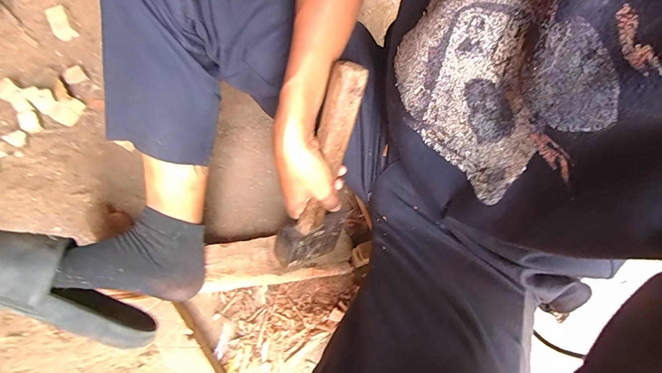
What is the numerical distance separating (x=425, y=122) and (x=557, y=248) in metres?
0.136

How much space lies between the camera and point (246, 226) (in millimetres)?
619

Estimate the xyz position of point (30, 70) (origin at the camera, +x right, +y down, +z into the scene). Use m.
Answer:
(-0.668, -0.257, 0.748)

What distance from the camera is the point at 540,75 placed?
0.624 feet

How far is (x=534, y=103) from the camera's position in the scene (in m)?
0.204

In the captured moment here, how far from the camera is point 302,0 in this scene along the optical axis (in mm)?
315

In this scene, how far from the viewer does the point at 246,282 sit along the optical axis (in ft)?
1.768

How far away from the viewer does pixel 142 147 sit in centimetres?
41.0

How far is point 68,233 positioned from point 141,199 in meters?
0.139

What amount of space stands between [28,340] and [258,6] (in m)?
0.655

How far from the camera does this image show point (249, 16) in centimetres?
35.1

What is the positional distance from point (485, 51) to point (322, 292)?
0.460m

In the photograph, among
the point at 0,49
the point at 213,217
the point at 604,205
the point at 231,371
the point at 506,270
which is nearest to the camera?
the point at 604,205

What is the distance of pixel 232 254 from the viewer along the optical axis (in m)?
0.532

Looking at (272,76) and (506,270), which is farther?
(272,76)

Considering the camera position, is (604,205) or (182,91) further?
(182,91)

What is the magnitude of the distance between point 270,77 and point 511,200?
27.5cm

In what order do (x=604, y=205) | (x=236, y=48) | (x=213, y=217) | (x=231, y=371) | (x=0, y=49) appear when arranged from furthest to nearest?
1. (x=0, y=49)
2. (x=213, y=217)
3. (x=231, y=371)
4. (x=236, y=48)
5. (x=604, y=205)

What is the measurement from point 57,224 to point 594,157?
2.638 feet

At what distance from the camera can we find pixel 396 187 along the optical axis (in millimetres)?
370

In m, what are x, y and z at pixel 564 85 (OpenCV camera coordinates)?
(0.126, -0.054, 0.181)

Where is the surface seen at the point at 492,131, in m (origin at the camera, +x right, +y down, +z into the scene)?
(0.124, -0.042, 0.257)
